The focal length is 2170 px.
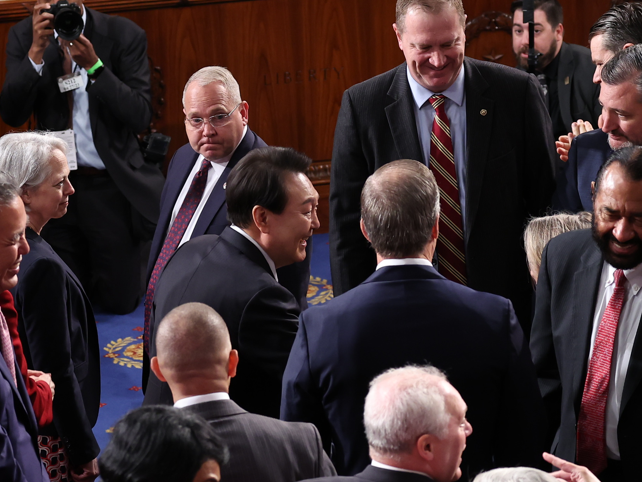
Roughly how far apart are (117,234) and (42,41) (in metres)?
1.21

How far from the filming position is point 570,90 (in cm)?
1025

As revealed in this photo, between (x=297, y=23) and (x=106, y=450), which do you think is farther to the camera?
(x=297, y=23)

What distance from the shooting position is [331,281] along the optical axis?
37.6 ft

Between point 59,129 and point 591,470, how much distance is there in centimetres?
561

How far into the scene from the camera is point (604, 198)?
17.7ft

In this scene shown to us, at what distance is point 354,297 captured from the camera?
519 cm

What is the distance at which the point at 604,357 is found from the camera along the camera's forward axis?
17.9ft

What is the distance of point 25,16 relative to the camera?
11.4 metres

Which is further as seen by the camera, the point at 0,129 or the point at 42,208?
the point at 0,129

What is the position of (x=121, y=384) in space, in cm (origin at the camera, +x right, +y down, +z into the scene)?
(-90, 64, 976)

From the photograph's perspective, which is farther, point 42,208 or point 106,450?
point 42,208

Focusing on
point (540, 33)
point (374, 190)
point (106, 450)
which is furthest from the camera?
point (540, 33)

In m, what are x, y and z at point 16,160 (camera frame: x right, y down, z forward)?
(-0.90, -0.24, 6.42)

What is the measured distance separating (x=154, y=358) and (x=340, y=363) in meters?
0.48

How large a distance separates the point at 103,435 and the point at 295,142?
359cm

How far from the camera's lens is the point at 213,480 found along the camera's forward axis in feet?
13.6

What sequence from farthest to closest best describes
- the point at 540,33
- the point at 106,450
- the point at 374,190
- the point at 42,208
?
1. the point at 540,33
2. the point at 42,208
3. the point at 374,190
4. the point at 106,450

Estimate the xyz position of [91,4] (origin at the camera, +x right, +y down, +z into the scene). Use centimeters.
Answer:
(-120, -124, 1141)

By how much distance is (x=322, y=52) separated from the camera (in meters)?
11.9

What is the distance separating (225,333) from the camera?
4.94 metres

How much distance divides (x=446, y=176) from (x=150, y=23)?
4.80 meters

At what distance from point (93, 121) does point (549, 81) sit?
2.22 m
